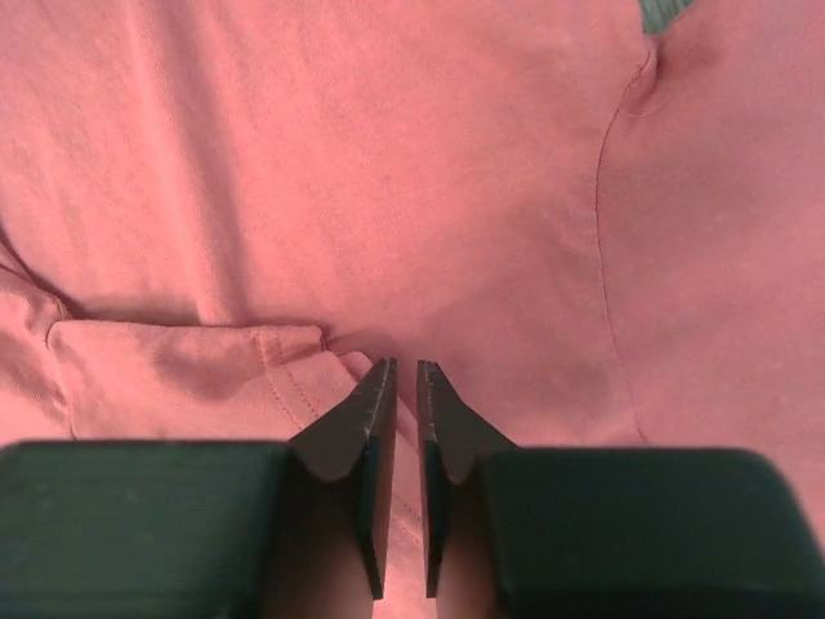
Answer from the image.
The cloth located at (x=262, y=196) lies ahead of the gripper tips, along the gripper axis, by five centimetres.
The lateral move that lines the hand up with the cloth located at (x=262, y=196) is five centimetres left.
